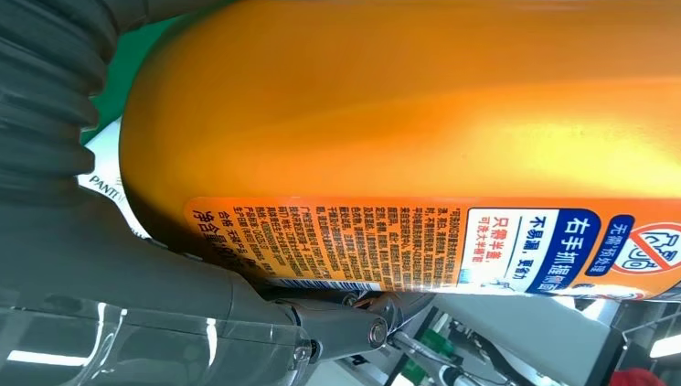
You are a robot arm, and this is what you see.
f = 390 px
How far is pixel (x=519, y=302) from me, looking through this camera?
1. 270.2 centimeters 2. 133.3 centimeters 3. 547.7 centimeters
2.
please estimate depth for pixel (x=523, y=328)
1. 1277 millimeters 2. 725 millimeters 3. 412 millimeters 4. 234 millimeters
1.
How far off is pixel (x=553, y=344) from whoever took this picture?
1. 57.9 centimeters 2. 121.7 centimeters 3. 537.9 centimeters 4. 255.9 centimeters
2.
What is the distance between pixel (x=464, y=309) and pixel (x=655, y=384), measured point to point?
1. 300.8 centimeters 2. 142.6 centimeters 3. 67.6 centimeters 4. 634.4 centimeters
3.
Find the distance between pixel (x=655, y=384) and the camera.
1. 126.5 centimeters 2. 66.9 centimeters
1.
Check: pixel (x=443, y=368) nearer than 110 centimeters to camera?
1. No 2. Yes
1.
